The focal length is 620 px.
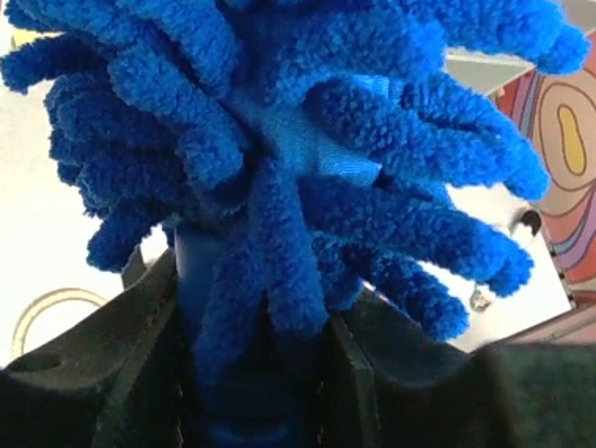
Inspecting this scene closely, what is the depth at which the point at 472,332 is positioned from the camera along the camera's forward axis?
71.9 centimetres

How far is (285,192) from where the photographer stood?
9.0cm

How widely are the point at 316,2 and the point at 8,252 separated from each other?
1.579ft

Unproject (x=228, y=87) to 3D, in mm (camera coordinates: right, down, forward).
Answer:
(-10, -20, 88)

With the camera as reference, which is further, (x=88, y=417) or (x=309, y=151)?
(x=309, y=151)

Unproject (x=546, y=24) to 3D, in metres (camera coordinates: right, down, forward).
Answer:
(0.031, -0.025, 0.077)

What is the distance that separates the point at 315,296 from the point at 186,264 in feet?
0.08

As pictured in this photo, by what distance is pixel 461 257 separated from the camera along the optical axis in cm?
8.6

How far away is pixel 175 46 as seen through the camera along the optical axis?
0.286ft

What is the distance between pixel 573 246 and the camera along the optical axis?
0.87 m

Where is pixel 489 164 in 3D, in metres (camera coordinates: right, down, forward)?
(0.026, -0.008, 0.085)

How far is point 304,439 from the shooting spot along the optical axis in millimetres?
103

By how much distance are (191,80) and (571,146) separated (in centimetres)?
84.6

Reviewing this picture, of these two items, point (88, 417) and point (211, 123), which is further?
point (211, 123)

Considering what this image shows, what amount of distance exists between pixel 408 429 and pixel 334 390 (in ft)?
0.13

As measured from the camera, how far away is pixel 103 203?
0.10 metres

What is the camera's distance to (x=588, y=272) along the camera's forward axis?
0.86 m

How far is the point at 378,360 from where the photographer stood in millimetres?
78

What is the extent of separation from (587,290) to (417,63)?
0.88 m

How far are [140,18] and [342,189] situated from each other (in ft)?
0.13

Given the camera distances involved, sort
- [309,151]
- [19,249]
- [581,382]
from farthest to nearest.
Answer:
[19,249], [309,151], [581,382]

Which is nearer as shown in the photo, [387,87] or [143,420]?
[143,420]

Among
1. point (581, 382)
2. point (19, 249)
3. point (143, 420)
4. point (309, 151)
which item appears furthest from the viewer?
point (19, 249)
